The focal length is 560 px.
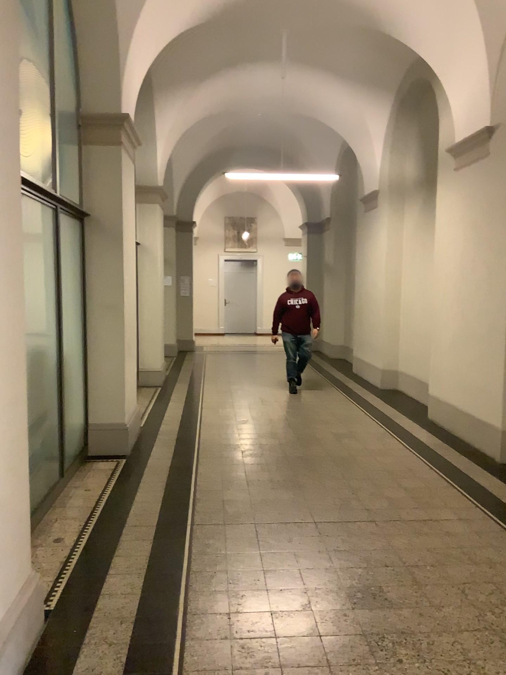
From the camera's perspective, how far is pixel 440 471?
15.1ft

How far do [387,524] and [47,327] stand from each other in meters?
2.76

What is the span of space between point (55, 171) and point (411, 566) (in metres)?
3.64

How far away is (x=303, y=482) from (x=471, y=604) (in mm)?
1763

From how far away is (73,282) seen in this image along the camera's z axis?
4.36 metres

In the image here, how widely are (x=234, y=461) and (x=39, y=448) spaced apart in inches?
64.7

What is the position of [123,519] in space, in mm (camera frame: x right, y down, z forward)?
(-840, 1242, 3678)

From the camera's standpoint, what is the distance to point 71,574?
9.75 ft

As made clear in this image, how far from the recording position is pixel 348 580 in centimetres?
296

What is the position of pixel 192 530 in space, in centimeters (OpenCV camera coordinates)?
(-38, 126, 354)

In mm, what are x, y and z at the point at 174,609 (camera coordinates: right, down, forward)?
(-373, 1334, 2680)

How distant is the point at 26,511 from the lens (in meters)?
2.33

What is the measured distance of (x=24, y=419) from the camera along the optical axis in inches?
91.0

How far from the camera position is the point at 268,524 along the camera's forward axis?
363 cm

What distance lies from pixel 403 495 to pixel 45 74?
3.93 metres

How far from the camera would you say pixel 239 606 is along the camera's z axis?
2703 mm

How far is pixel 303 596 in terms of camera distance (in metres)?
2.81
